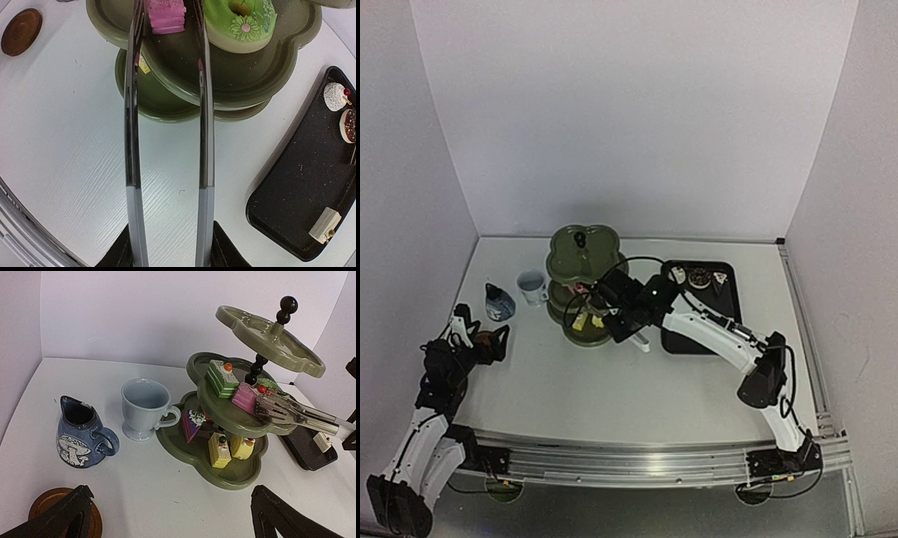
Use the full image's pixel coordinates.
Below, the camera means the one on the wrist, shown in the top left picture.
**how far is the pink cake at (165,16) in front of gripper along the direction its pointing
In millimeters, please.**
86 mm

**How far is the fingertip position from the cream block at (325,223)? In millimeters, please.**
352 mm

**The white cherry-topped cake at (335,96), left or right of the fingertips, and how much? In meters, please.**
right: 0.299 m

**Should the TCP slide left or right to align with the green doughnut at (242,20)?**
right

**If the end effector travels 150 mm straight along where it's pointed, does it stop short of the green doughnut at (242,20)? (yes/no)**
no

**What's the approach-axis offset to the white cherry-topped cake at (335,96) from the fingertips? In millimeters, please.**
199 mm

